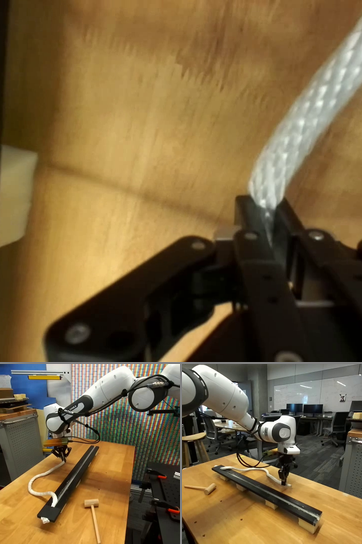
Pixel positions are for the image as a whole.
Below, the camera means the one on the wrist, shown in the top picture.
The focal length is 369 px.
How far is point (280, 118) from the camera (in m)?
0.169
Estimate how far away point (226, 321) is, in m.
0.091
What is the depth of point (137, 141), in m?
0.184
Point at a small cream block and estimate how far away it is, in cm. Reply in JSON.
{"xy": [13, 198], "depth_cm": 19.0}
